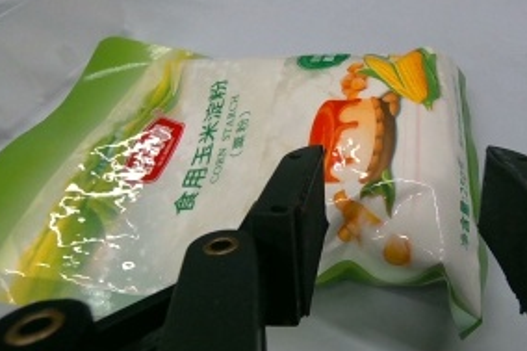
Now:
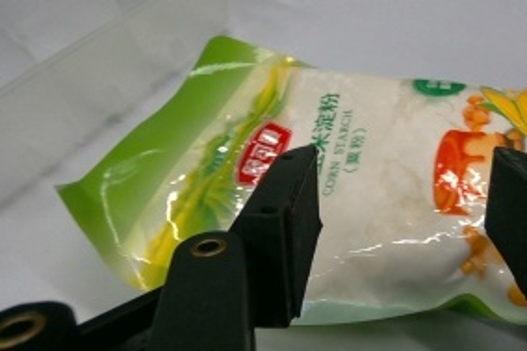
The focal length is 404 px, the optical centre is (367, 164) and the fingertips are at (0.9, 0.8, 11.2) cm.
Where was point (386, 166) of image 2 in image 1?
[267, 144]
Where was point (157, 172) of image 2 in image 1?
[36, 182]
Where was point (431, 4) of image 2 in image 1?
out of view
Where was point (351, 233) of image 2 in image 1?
[230, 215]
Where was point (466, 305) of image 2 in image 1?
[351, 272]
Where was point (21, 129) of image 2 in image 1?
out of view
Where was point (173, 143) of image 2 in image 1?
[56, 151]
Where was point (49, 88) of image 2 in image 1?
out of view
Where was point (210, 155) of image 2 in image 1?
[94, 157]
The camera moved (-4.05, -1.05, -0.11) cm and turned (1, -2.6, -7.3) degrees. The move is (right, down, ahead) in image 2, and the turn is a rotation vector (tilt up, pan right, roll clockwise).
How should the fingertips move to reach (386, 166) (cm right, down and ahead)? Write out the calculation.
Match in image 1: (267, 144)
Lens distortion: small
Corrected for the turn = (267, 144) rotated by (-1, 2.6, 7.3) degrees = (289, 140)
Disparity in x = 289 - 386 = -97 px
Pixels from centre = 289 - 367 = -78 px
Depth = (focal length * move right - pixels from centre * move ahead) / disparity = (404 * (-4.05) - (-78) * (-0.11)) / (-97) = (-1636.2 - 8.58) / (-97) = -1644.78 / (-97) = 17.0 cm
Right of the camera = (x - centre x) * depth / focal length = (386 - 367) * 17.0 / 404 = 0.8 cm
Down from the camera = (y - centre y) * depth / focal length = (166 - 164) * 17.0 / 404 = 0.1 cm
Offset = (right, down, depth) - fingertips = (0.8, 0.1, 17.0) - (0.9, 0.8, 11.2) = (-0.1, -0.7, 5.8) cm
Between the fingers? no
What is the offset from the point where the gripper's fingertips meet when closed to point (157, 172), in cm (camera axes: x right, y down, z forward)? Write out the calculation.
Match in image 1: (36, 182)
Lens distortion: small
Corrected for the turn = (36, 182) rotated by (-1, 2.6, 7.3) degrees = (65, 149)
Disparity in x = 65 - 157 = -92 px
Pixels from centre = 65 - 367 = -302 px
Depth = (focal length * move right - pixels from centre * move ahead) / disparity = (404 * (-4.05) - (-302) * (-0.11)) / (-92) = (-1636.2 - 33.22) / (-92) = -1669.42 / (-92) = 18.1 cm
Right of the camera = (x - centre x) * depth / focal length = (157 - 367) * 18.1 / 404 = -9.4 cm
Down from the camera = (y - centre y) * depth / focal length = (172 - 164) * 18.1 / 404 = 0.4 cm
Offset = (right, down, depth) - fingertips = (-9.4, 0.4, 18.1) - (0.9, 0.8, 11.2) = (-10.3, -0.4, 6.9) cm
Between the fingers? no
